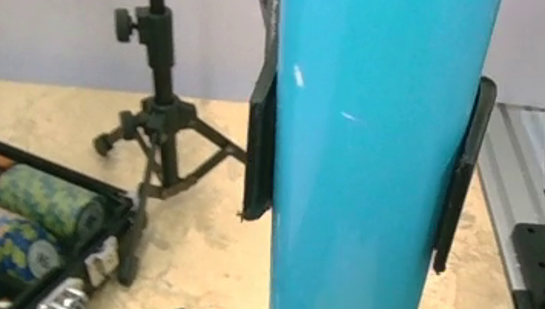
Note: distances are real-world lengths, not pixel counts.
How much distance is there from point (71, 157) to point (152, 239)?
0.125m

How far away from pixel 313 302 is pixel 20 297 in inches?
13.27

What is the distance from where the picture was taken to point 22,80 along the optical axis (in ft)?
2.383

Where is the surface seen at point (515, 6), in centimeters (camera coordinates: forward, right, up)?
(63.3, 23.7, 14.4)

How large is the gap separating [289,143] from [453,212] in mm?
31

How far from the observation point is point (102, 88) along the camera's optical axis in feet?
2.380

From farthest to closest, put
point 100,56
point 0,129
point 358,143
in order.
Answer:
point 100,56
point 0,129
point 358,143

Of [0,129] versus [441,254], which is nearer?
[441,254]

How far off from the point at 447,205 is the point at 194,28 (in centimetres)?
58.1

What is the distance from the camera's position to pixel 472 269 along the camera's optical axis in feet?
1.660

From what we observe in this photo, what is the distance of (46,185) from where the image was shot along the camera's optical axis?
493 millimetres

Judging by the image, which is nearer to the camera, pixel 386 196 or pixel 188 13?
pixel 386 196

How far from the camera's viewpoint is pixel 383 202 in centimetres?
10.7

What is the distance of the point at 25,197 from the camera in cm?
48.9

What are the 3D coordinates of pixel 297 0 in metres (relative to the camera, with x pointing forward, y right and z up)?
(0.099, 0.004, 0.022)

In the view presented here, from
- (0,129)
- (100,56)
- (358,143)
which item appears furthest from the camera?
(100,56)

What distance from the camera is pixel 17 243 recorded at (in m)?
0.451

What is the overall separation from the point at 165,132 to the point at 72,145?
0.472 ft

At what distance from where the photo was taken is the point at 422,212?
0.362 feet

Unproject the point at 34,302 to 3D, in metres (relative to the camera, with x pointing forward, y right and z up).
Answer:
(0.420, -0.142, -0.091)

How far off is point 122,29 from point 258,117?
0.359 metres

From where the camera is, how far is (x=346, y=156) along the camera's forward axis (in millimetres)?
103
